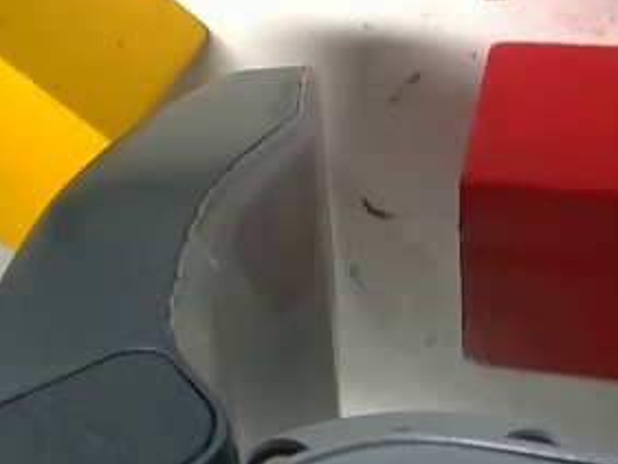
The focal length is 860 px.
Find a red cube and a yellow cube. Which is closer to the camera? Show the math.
Red cube: at (610, 177), depth: about 11.9 cm
Yellow cube: at (42, 45), depth: about 14.0 cm
Depths: 11.9 < 14.0
Closer to the camera: red cube
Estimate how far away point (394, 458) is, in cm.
6.0
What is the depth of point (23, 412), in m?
0.07
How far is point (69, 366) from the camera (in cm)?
7.4
